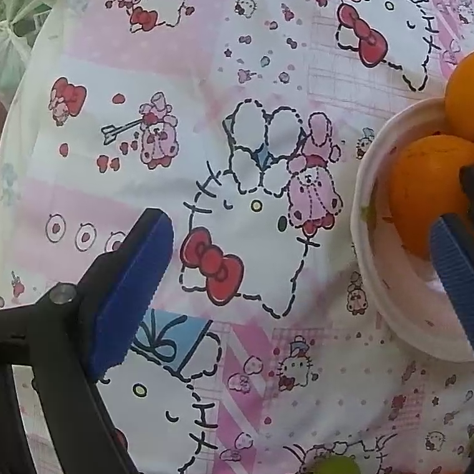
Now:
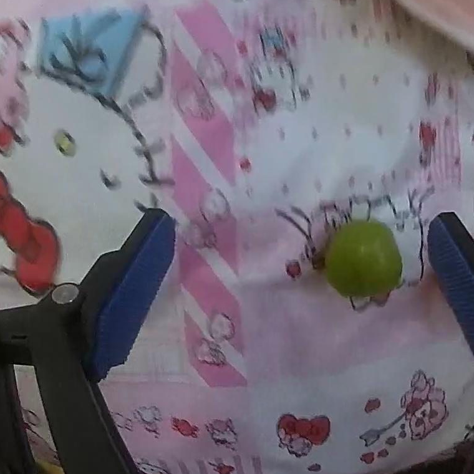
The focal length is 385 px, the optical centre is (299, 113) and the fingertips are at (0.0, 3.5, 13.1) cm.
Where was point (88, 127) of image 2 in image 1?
[159, 385]
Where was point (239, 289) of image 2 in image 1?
out of view
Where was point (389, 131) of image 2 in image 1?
[370, 403]
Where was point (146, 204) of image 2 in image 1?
[197, 436]
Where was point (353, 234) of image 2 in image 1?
[332, 466]
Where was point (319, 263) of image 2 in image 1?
out of view
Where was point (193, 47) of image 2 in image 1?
[242, 351]
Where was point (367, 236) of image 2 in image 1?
[341, 470]
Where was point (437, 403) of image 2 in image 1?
out of view
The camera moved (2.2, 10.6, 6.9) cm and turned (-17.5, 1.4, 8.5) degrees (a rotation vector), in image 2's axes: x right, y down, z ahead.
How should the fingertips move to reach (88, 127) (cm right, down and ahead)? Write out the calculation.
In image 1: (159, 385)
Lens distortion: too large to triangulate
Depth by eye ≈ 14.4 cm
Right of the camera ≈ -8.9 cm
Down from the camera ≈ 0.6 cm
From the fingertips = (right, down, depth) − fingertips = (-8.9, 0.6, 14.4) − (0.0, 3.5, 13.1) = (-8.9, -2.9, 1.3) cm
Between the fingers? no
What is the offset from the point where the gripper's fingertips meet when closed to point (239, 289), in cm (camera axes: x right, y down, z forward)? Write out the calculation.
In image 1: out of view, so can't triangulate
Depth by eye ≈ 15.2 cm
Right of the camera ≈ -2.6 cm
Down from the camera ≈ 7.6 cm
From the fingertips = (right, down, depth) − fingertips = (-2.6, 7.6, 15.2) − (0.0, 3.5, 13.1) = (-2.6, 4.1, 2.1) cm
Between the fingers? no
